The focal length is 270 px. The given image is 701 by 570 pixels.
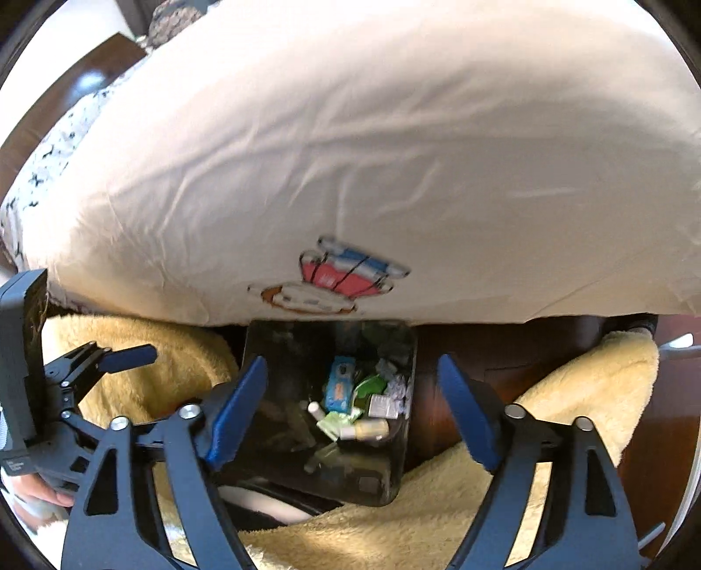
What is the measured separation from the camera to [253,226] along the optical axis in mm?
113

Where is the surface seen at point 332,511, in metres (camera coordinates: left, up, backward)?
(0.018, -0.233, -0.211)

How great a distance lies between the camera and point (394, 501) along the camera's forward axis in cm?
20.2

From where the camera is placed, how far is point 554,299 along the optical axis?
147mm

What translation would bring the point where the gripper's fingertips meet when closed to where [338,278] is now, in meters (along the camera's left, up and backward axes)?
(0.008, 0.042, -0.022)

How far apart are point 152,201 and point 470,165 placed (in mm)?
138

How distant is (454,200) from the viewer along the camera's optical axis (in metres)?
0.088

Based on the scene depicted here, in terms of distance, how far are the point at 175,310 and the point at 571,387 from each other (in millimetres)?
477

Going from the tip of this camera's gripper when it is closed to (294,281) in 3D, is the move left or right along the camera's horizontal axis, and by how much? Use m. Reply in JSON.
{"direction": "left", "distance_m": 0.034}

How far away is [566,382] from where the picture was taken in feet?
0.817

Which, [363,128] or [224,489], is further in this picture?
[224,489]

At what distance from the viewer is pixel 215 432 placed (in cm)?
6.4

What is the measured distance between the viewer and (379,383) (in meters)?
0.413

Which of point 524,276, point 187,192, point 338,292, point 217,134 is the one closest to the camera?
point 217,134

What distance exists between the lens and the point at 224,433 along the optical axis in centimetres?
6.6

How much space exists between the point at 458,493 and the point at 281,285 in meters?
0.254

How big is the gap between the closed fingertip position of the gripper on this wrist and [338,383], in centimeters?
32.3

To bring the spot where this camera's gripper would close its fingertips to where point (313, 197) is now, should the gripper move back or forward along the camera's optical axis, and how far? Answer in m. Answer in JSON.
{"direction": "back", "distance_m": 0.034}

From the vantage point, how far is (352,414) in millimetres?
408

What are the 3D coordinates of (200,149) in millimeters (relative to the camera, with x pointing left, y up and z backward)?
(56, 53, -81)

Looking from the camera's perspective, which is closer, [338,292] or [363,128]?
[363,128]

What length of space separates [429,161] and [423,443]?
0.350m

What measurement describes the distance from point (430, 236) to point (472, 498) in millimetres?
248

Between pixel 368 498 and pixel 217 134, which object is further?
pixel 368 498

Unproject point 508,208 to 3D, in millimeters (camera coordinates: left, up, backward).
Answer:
(-59, 30, -86)

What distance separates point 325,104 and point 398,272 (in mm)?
91

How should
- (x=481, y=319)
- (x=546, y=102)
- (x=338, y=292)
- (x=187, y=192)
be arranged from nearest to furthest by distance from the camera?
1. (x=546, y=102)
2. (x=187, y=192)
3. (x=338, y=292)
4. (x=481, y=319)
